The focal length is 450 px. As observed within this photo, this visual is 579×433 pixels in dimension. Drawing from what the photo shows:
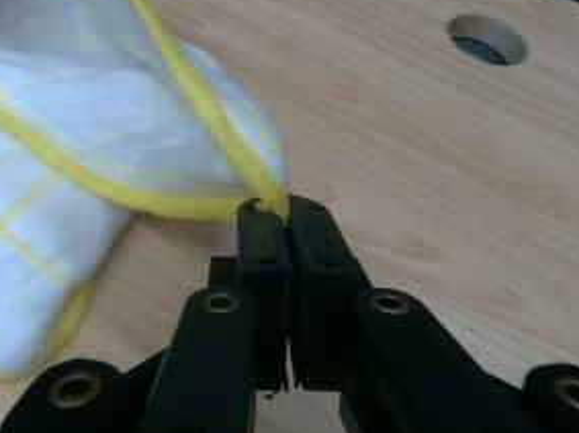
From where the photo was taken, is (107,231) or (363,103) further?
(363,103)

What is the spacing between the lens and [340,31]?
0.877ft

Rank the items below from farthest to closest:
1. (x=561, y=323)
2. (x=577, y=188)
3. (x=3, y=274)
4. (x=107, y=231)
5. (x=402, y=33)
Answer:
(x=402, y=33), (x=577, y=188), (x=561, y=323), (x=107, y=231), (x=3, y=274)

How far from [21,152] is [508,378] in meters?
0.20

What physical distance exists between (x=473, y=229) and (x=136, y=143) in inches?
5.89

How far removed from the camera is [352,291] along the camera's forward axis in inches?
3.13

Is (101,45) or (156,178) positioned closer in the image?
(156,178)

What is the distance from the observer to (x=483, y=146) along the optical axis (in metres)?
0.24

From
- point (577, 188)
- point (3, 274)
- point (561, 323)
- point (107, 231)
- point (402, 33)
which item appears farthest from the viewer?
point (402, 33)

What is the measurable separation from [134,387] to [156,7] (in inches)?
9.62

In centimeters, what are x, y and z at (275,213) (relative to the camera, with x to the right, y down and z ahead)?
(-0.4, -0.1, 11.1)

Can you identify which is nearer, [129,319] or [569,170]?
[129,319]

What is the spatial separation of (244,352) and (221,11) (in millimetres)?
244

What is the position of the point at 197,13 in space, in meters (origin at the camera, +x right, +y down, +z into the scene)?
(-0.054, -0.119, 0.254)

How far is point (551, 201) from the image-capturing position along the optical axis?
0.739 ft

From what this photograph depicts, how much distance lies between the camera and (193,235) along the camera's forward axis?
17.7 cm

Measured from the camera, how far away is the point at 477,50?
11.96 inches

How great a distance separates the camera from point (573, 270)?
20.6 centimetres

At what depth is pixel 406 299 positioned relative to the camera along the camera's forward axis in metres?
0.08

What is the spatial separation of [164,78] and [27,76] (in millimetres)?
58

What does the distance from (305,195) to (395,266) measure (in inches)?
1.89

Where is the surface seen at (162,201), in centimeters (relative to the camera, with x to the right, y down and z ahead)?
(-4.4, -0.5, 15.1)

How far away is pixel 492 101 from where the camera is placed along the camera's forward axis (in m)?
0.26
